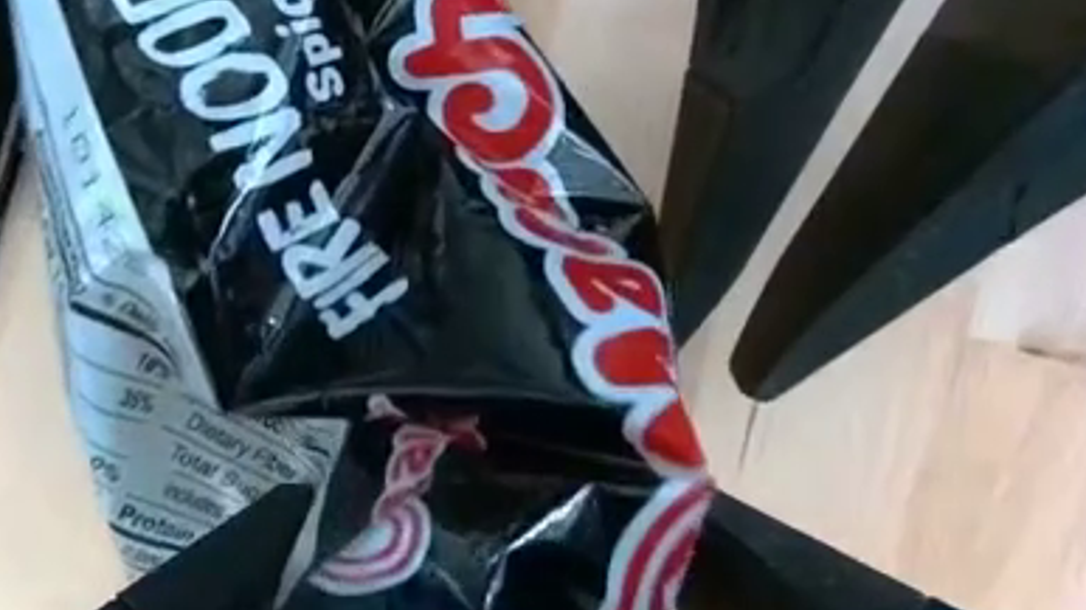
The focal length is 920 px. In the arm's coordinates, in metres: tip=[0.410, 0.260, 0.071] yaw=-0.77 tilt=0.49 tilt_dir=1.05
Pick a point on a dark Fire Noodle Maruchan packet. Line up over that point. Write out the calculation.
Dark Fire Noodle Maruchan packet: pixel (353, 223)
Where the gripper would land: (512, 535)
Offset right in the picture ~ -0.014 m
Offset up in the picture ~ 0.031 m
Picture right, in the arm's axes = (cos(yaw), sin(yaw)) = (cos(-0.77), sin(-0.77)) = (0.718, -0.696)
Picture up, in the arm's axes = (-sin(yaw), cos(yaw)) = (0.696, 0.718)
Move = offset right * picture right + offset up * picture up = -0.014 * (0.718, -0.696) + 0.031 * (0.696, 0.718) = (0.012, 0.032) m
New position = tip + move = (0.410, 0.260) + (0.012, 0.032) = (0.422, 0.292) m
Length of the move = sqrt(0.012**2 + 0.032**2) = 0.034 m
Already lined up (within 0.02 m)? 0.034 >= 0.02, so no
